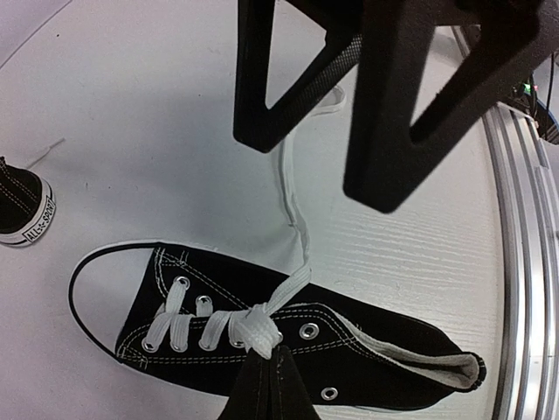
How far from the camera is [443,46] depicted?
345 millimetres

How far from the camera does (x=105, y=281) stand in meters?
0.153

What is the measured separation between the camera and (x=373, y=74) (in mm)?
44

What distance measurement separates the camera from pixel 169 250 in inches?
6.79

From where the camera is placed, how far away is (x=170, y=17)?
341mm

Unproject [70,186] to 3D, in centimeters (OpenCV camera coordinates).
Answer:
(-17.8, -1.5, 22.2)

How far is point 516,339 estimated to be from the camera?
6.62 inches

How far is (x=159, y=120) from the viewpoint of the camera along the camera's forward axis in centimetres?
25.5

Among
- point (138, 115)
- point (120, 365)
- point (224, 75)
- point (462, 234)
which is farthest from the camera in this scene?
point (224, 75)

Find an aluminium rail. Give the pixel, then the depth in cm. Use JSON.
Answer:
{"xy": [524, 262], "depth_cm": 19.6}

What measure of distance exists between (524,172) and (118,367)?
1.340ft

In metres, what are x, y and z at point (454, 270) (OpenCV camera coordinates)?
(0.146, 0.053, 0.203)

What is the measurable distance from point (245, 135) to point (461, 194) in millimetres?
228

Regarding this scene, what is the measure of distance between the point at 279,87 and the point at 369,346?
23.9 centimetres

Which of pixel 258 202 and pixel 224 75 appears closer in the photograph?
pixel 258 202

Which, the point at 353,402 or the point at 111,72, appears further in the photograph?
the point at 111,72

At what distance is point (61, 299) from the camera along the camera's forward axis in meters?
0.180

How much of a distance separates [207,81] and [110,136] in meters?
0.110
